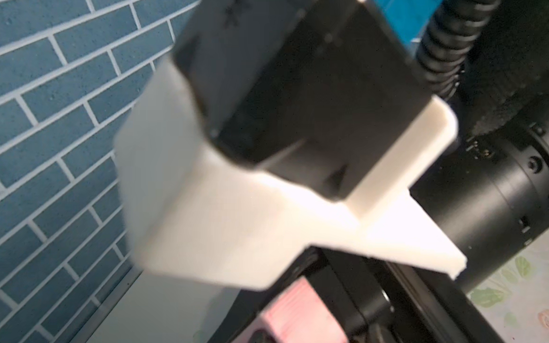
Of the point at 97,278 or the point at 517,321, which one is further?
the point at 97,278

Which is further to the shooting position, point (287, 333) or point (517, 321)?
point (517, 321)

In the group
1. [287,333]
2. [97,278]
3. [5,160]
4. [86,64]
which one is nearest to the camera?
[287,333]

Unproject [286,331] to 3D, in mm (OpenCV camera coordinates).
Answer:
(4, 39, 86)

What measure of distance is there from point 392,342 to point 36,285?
0.498 m

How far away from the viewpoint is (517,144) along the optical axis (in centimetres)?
10.1

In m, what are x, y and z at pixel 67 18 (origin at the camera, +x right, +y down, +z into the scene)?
(-0.241, -0.172, 0.408)

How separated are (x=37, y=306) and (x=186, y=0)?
47.4cm

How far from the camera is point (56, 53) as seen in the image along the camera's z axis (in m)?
0.407

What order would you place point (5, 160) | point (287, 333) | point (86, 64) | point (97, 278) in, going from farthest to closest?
point (97, 278) → point (86, 64) → point (5, 160) → point (287, 333)

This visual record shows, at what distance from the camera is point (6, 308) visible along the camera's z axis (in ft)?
1.392

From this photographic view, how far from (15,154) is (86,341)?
0.837 feet

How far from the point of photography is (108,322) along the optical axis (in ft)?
1.648

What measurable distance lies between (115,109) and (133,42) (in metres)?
0.096

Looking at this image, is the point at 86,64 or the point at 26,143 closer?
the point at 26,143

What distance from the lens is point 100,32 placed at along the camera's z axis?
447 mm

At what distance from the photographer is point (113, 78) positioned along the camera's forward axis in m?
0.482

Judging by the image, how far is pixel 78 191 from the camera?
0.474 meters

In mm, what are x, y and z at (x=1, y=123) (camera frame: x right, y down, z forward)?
(-282, -50, 378)

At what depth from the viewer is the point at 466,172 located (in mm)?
103

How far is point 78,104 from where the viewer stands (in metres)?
0.447

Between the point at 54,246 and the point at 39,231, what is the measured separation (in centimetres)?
3.1

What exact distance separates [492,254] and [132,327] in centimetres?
50.5
